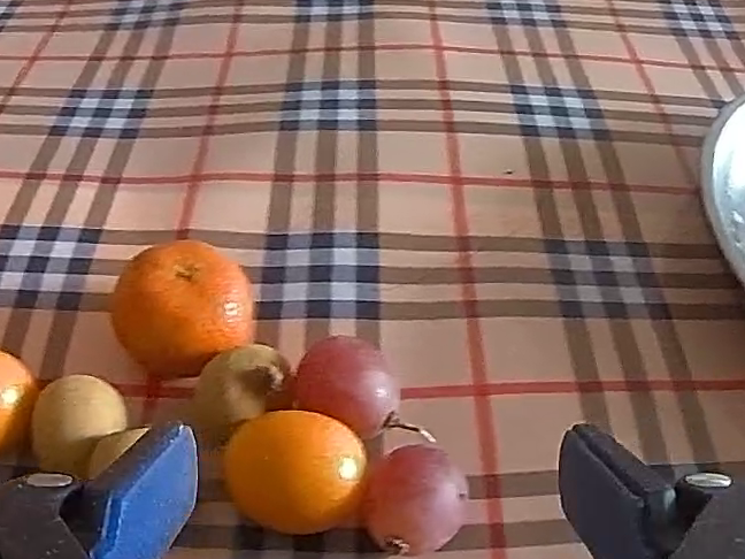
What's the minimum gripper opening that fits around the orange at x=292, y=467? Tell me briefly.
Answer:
Looks like 0.035 m.
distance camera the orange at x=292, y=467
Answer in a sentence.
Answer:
The orange at x=292, y=467 sits about 0.202 m away.
